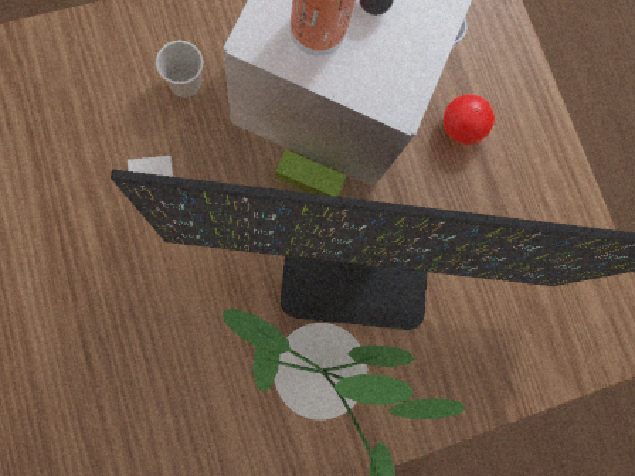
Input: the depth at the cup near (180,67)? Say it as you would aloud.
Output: Ninety-six centimetres.
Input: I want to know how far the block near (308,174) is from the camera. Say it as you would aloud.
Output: Ninety-three centimetres.
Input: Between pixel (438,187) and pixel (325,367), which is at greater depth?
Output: Pixel (438,187).
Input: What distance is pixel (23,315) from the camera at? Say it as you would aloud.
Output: Eighty-nine centimetres.
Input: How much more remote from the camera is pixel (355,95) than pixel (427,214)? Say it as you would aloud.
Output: Twenty centimetres.
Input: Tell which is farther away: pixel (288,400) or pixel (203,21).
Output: Pixel (203,21).
